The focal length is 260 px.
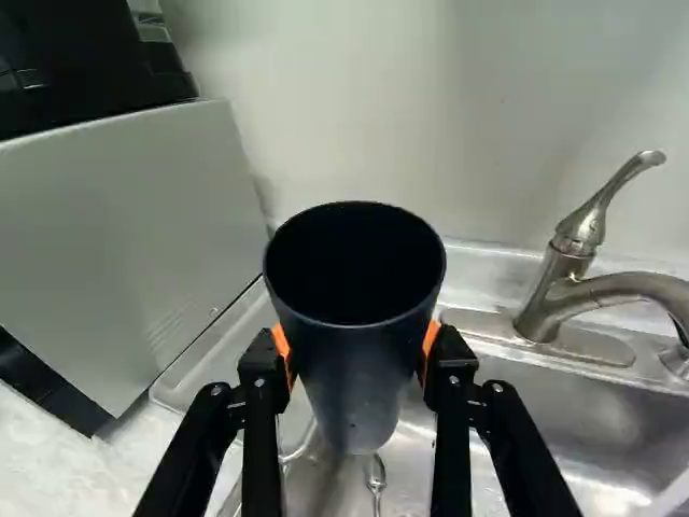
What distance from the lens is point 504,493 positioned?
0.326 ft

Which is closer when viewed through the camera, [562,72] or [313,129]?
[562,72]

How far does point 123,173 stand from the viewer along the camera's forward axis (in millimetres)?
270

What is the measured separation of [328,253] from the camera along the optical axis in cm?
14.9

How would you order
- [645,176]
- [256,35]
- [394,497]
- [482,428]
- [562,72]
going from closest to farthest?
1. [482,428]
2. [562,72]
3. [645,176]
4. [256,35]
5. [394,497]

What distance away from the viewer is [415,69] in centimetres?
34.0

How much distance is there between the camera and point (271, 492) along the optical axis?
0.082 m

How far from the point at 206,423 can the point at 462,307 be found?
0.429 meters

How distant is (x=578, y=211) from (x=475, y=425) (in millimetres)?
294

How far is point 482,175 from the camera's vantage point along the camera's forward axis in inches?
15.23

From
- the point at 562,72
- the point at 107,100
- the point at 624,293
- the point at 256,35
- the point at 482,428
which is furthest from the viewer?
the point at 256,35

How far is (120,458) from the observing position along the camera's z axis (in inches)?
11.50

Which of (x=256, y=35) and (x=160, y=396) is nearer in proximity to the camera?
(x=160, y=396)

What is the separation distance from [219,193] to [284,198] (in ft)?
0.532

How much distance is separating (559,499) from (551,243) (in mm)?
308

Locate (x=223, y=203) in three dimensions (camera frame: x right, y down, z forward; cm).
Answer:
(-20.2, -10.2, 39.8)

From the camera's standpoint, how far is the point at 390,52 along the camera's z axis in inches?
13.29

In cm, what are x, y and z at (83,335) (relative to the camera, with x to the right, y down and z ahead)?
(-27.6, 6.8, 25.8)

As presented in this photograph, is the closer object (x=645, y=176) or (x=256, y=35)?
(x=645, y=176)

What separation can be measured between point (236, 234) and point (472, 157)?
0.391 meters

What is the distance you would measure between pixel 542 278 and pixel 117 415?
0.548 meters

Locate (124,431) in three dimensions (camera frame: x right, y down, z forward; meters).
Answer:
(-0.288, 0.204, 0.317)

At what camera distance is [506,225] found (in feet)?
1.375
